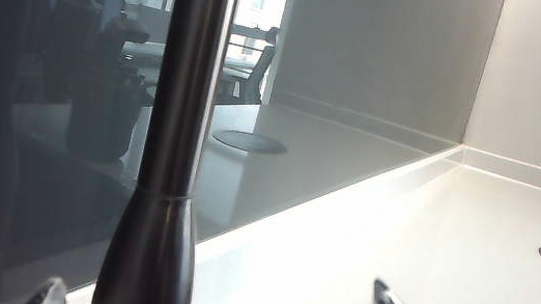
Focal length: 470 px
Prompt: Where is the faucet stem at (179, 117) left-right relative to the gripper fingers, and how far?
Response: 2.4 cm to the left

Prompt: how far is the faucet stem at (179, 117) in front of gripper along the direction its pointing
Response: Approx. 9.5 cm

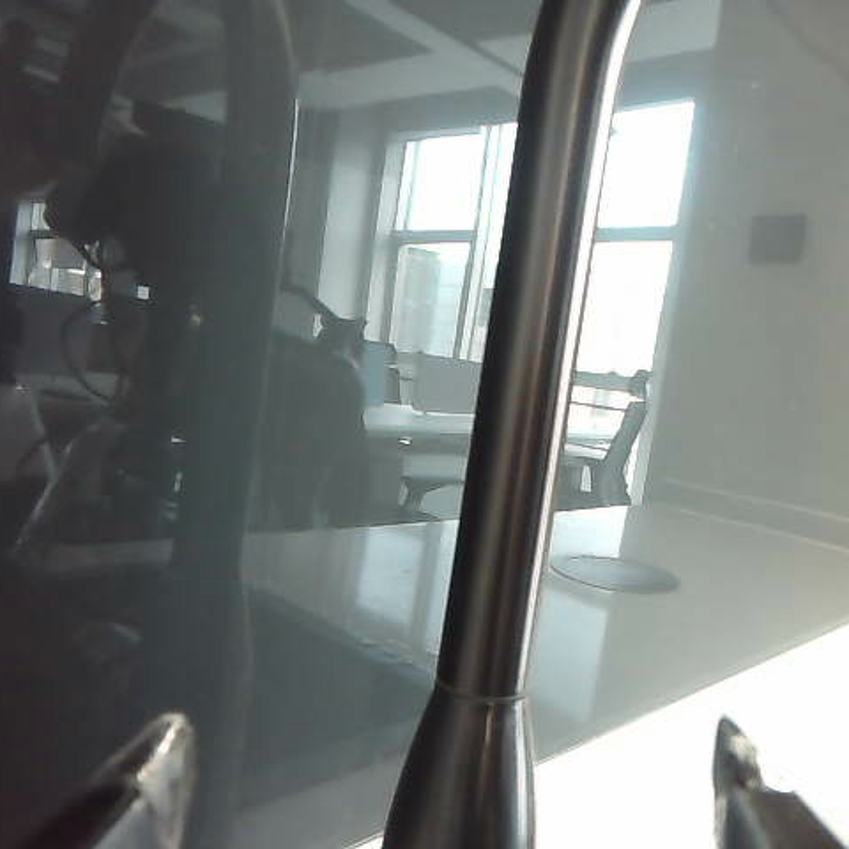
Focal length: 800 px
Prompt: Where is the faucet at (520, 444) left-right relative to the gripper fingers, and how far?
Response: 0.7 cm to the right

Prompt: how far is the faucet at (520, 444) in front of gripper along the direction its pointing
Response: Approx. 10.7 cm

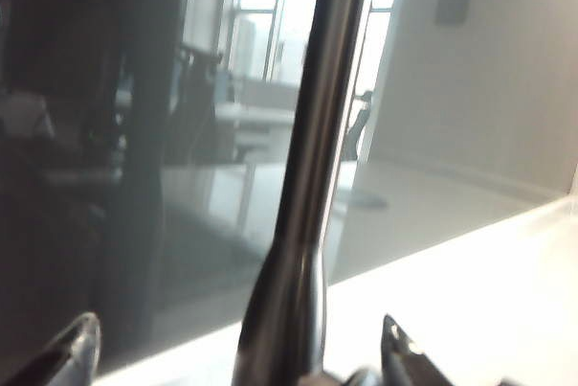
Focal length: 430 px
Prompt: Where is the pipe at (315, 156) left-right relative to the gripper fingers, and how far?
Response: 2.3 cm to the right

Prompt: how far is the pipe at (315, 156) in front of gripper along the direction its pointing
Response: Approx. 9.9 cm

